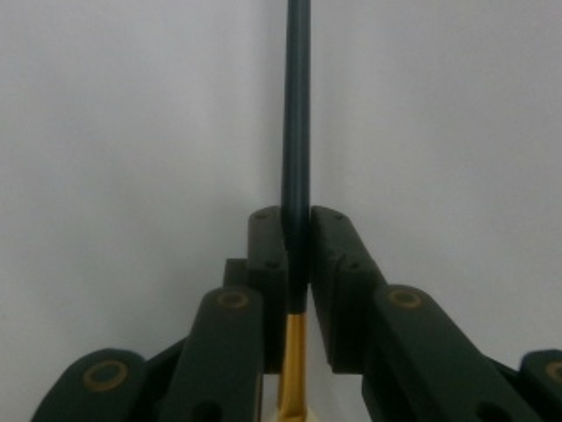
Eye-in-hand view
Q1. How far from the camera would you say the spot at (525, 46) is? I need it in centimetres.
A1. 12.3

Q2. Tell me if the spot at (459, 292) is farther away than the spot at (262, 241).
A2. Yes

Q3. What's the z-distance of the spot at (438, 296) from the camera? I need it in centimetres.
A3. 12.4

